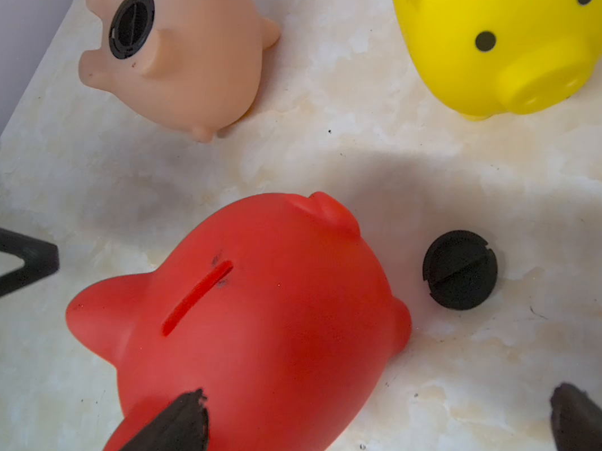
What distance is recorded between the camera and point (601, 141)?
16.1 centimetres

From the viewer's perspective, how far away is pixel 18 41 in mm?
647

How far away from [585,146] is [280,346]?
0.555ft

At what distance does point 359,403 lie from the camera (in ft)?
0.48

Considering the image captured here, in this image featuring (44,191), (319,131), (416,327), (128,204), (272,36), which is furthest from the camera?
(44,191)

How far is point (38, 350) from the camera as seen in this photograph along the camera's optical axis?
1.282 feet

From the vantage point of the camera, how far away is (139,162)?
0.39 meters

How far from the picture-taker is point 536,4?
11.9cm

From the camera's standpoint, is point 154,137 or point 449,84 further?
point 154,137

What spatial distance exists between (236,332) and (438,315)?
0.11m

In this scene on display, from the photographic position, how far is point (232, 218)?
15.7cm

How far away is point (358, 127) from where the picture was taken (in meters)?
0.25

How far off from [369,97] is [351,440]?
0.636 ft

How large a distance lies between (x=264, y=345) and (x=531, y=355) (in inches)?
4.79

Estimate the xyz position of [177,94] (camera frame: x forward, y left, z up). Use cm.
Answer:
(26.0, 7.6, 8.0)

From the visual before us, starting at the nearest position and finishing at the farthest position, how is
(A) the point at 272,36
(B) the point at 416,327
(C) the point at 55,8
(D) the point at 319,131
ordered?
(B) the point at 416,327
(D) the point at 319,131
(A) the point at 272,36
(C) the point at 55,8

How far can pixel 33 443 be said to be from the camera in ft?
1.16

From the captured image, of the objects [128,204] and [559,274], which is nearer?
[559,274]

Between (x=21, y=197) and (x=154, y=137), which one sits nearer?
(x=154, y=137)

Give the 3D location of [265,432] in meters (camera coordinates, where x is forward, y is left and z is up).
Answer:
(0.124, 0.009, -0.058)

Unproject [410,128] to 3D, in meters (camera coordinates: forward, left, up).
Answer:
(0.229, -0.070, 0.058)

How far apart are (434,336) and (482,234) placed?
0.182 ft

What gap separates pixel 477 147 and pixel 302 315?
14.0cm
